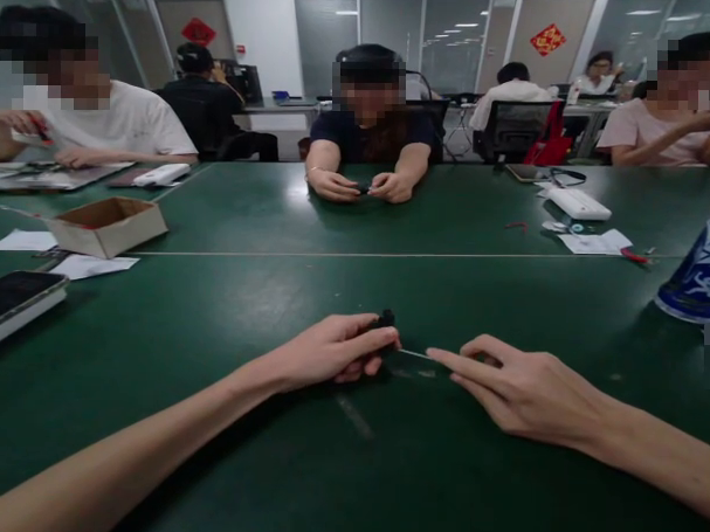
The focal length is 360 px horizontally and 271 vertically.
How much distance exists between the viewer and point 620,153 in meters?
1.243

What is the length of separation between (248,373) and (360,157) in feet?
3.007

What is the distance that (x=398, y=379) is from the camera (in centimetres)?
35.7

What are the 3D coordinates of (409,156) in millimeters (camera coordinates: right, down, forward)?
(141, -376, 894)

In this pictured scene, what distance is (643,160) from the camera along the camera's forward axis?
1.210m

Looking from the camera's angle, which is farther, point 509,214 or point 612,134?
point 612,134

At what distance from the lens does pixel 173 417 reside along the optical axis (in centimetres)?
26.9

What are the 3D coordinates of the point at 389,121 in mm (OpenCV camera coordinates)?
(101, -565, 1001)

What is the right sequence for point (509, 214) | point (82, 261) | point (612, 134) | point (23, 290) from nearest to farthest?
point (23, 290) → point (82, 261) → point (509, 214) → point (612, 134)

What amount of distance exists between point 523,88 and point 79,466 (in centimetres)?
253.5

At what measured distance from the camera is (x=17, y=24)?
880 millimetres

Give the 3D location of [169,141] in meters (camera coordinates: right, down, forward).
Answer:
(-0.599, -0.540, 1.147)

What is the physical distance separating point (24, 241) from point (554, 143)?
2.350 metres

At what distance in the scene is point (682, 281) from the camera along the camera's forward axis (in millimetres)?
403

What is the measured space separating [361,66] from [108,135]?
86.9 cm

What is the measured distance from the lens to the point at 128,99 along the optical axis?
108.4 centimetres

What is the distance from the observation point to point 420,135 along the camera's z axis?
1.015 m

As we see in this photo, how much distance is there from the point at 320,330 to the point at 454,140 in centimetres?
319.0

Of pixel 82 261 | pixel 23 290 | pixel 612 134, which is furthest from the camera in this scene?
pixel 612 134

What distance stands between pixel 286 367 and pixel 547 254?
0.465 m

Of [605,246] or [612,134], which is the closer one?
[605,246]

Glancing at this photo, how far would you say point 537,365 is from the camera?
282mm
